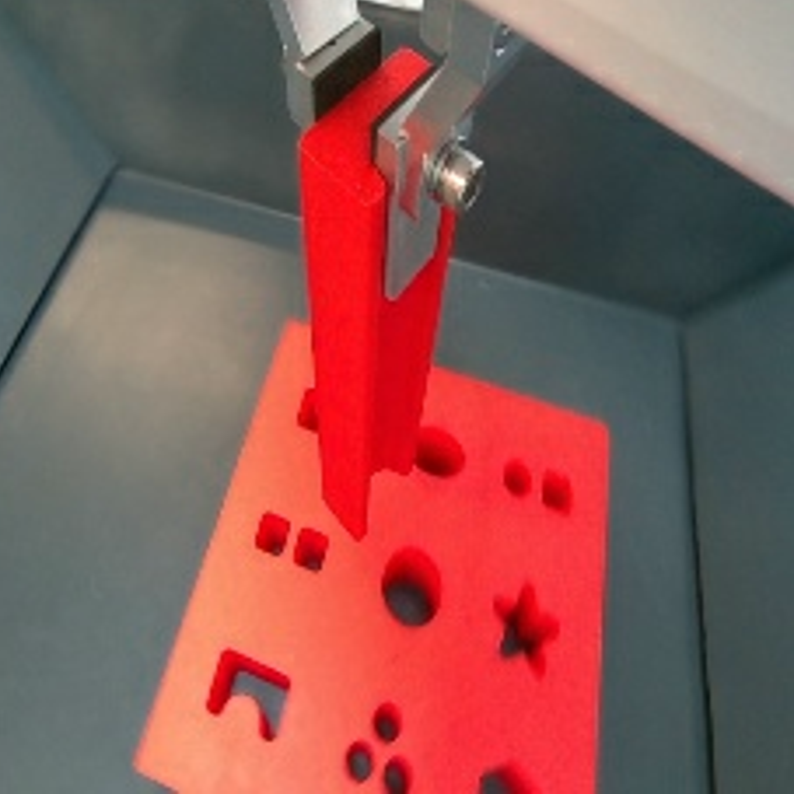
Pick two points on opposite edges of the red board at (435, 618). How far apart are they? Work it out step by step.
True span ≈ 22.6 cm
Endpoints: (211, 550), (599, 669)
Span in pixels = √((599 − 211)² + (669 − 550)²) = 406 px
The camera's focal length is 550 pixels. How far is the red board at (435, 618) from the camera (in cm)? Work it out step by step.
Distance = focal length × true span ÷ span in pixels = 550 × 22.6 ÷ 406 = 30.6 cm
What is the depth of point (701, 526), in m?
0.372
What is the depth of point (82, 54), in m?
0.480
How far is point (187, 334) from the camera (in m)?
0.456
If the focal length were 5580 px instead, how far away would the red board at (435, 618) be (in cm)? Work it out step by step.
Distance = focal length × true span ÷ span in pixels = 5580 × 22.6 ÷ 406 = 310.6 cm
